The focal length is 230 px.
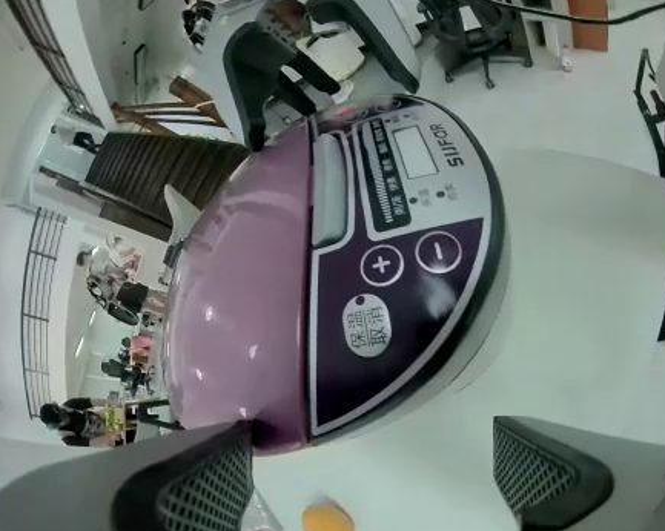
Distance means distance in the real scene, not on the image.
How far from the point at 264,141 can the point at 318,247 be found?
0.13m

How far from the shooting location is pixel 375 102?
139mm

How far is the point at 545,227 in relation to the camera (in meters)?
0.20

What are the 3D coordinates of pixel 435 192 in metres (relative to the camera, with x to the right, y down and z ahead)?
(0.039, -0.029, 0.084)

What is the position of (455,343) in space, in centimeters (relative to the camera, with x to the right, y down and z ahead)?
(3.8, 2.3, 6.2)

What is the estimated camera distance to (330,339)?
0.258 ft

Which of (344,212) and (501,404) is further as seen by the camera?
(501,404)

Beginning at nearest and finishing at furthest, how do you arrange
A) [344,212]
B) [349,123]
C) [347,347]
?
[347,347]
[344,212]
[349,123]

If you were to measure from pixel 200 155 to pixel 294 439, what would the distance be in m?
3.75

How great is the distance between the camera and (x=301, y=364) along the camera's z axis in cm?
8.6

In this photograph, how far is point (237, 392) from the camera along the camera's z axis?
86 millimetres

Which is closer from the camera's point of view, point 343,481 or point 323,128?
point 323,128

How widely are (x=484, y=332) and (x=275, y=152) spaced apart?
6.28 inches

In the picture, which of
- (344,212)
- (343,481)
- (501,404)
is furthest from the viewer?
(343,481)

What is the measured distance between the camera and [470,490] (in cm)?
14.8

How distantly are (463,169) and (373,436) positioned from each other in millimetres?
313

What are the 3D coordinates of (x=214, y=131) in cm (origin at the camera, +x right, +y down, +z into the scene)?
(-150.5, -171.9, 272.3)

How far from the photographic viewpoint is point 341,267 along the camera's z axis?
0.285 feet

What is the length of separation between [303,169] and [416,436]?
293mm

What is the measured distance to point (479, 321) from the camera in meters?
0.07

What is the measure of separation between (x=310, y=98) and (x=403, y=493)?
44.0cm

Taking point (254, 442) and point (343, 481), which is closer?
point (254, 442)

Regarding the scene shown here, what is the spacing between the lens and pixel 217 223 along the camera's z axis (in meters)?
0.14
